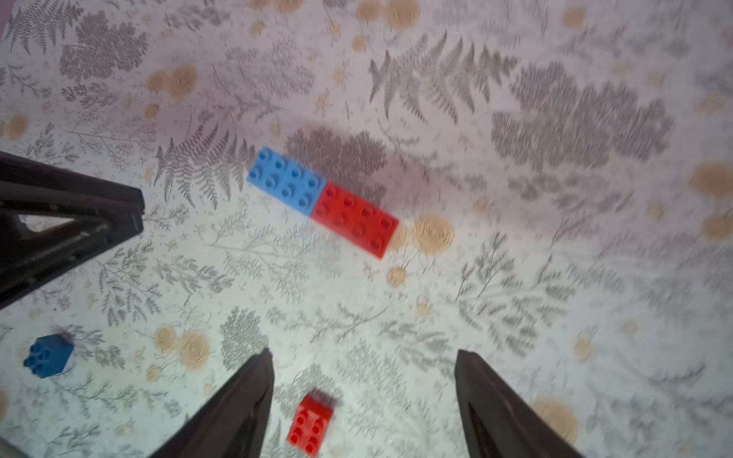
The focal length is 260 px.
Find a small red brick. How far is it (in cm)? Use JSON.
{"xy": [312, 430], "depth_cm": 23.0}
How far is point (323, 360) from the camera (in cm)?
25.9
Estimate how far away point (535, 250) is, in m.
0.238
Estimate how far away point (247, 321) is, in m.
0.279
